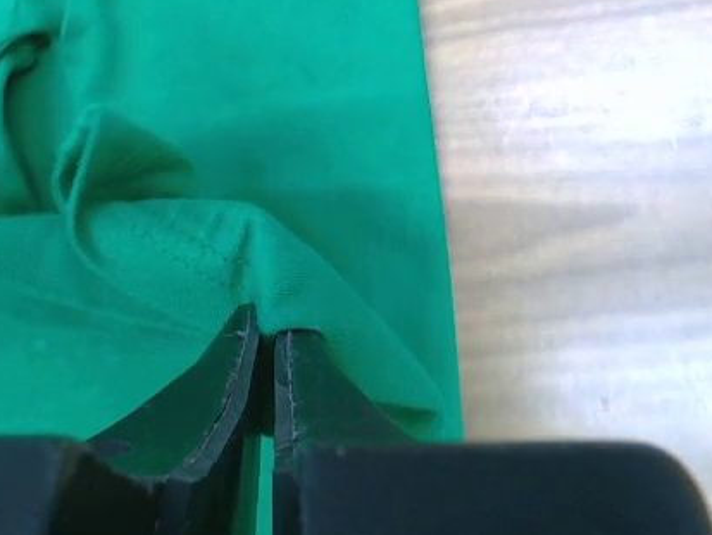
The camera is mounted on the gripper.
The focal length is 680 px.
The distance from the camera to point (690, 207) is 202 millimeters.
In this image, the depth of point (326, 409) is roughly 88 millimeters.
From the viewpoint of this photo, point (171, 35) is 202 millimeters away.
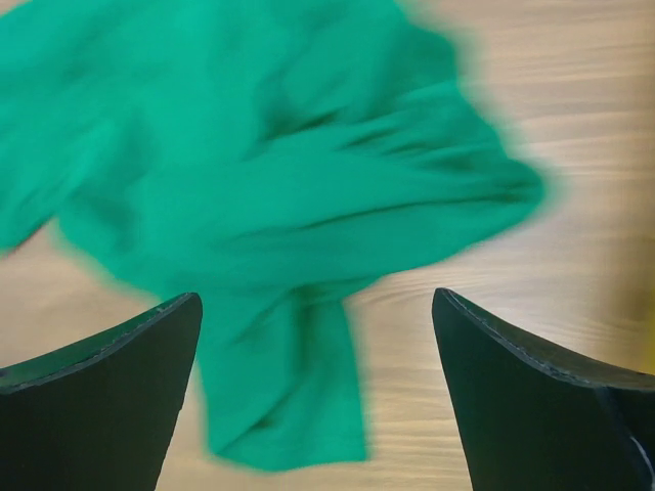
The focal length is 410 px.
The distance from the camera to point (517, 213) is 275 millimeters.
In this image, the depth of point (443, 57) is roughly 276 millimeters.
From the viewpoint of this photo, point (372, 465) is 299 millimeters away.
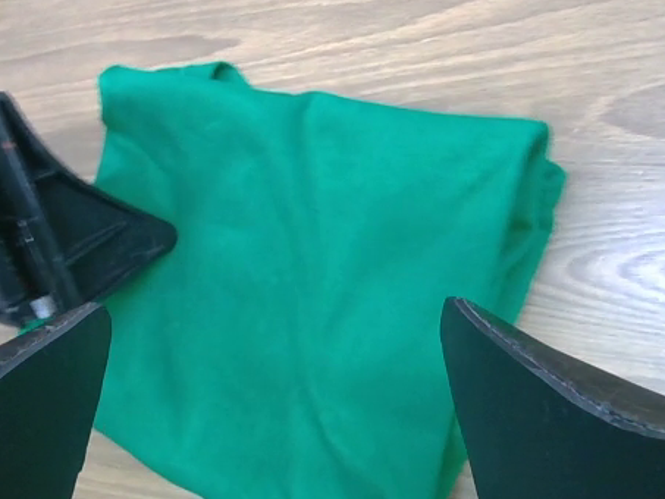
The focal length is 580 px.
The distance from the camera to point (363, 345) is 268 millimeters.
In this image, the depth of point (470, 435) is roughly 130 millimeters.
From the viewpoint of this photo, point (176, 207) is 320 millimeters away.
